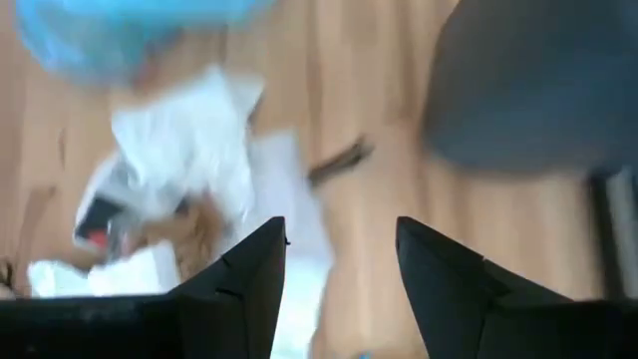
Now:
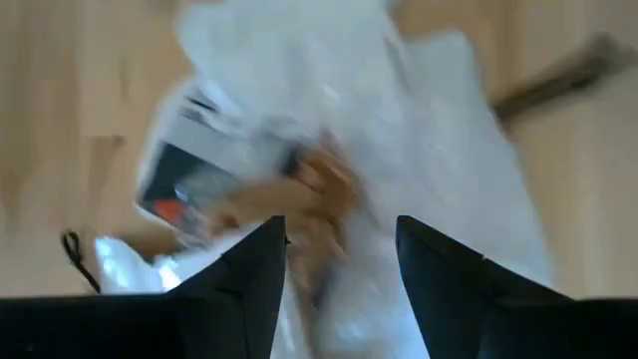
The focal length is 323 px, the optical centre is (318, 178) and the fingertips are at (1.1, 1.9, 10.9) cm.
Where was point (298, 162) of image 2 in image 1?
[188, 207]
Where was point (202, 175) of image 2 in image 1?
[124, 215]
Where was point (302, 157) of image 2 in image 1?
[190, 204]
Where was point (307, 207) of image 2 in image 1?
[192, 235]
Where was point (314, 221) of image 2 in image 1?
[195, 244]
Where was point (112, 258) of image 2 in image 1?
[51, 273]
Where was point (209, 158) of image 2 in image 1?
[129, 204]
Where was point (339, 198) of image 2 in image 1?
[212, 230]
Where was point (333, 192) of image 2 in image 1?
[208, 226]
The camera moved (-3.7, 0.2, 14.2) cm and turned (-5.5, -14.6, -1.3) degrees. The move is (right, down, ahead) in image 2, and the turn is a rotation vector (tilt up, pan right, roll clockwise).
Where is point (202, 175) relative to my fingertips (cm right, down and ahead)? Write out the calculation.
Match in image 1: (124, 215)
Lens distortion: small, but the shift is too small to rely on once the turn is undone
Depth ≈ 21.7 cm
Right of the camera = (x - centre x) · depth / focal length = (202 - 318) · 21.7 / 323 = -7.8 cm
Down from the camera = (y - centre y) · depth / focal length = (175 - 178) · 21.7 / 323 = -0.2 cm
From the fingertips = (right, down, depth) - fingertips = (-7.8, -0.2, 21.7) - (1.1, 1.9, 10.9) = (-8.9, -2.1, 10.8) cm
Between the fingers? no
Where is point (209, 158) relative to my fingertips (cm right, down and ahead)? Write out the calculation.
Match in image 1: (129, 204)
Lens distortion: small, but the shift is too small to rely on once the turn is undone
Depth ≈ 21.7 cm
Right of the camera = (x - centre x) · depth / focal length = (209 - 318) · 21.7 / 323 = -7.3 cm
Down from the camera = (y - centre y) · depth / focal length = (158 - 178) · 21.7 / 323 = -1.3 cm
From the fingertips = (right, down, depth) - fingertips = (-7.3, -1.3, 21.7) - (1.1, 1.9, 10.9) = (-8.4, -3.2, 10.8) cm
Between the fingers? no
